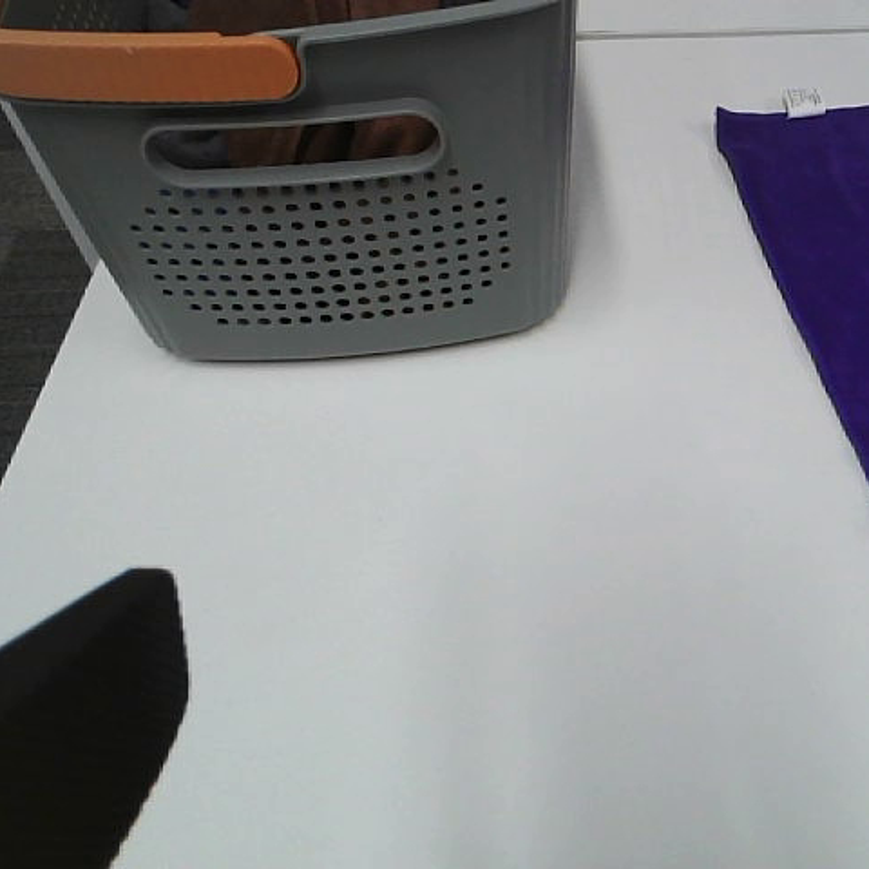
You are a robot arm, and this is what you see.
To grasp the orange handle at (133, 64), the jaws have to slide left.
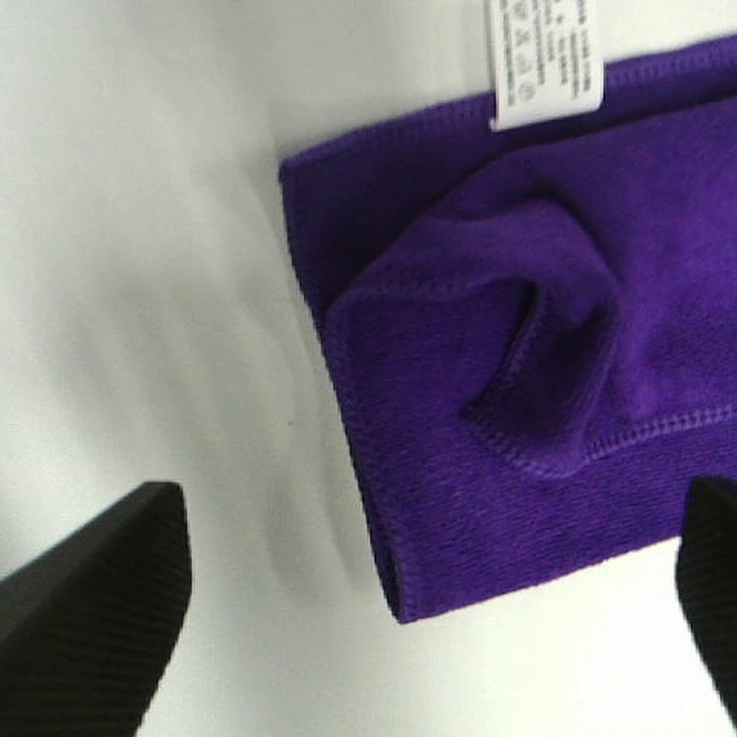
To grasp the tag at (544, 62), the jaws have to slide right.
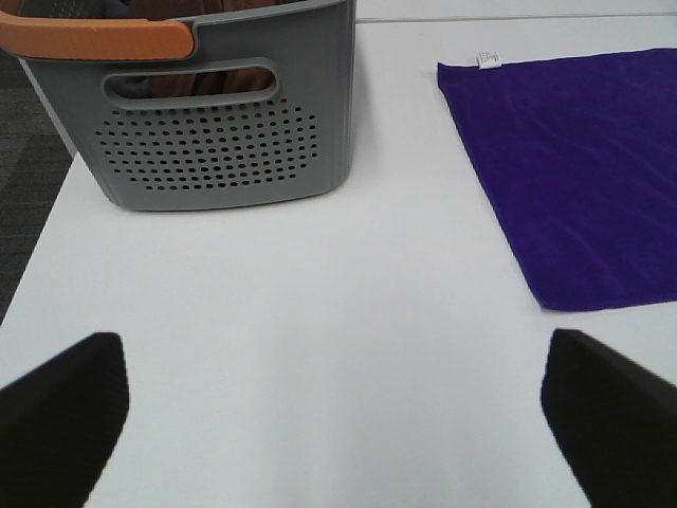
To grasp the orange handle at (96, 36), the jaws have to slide left.
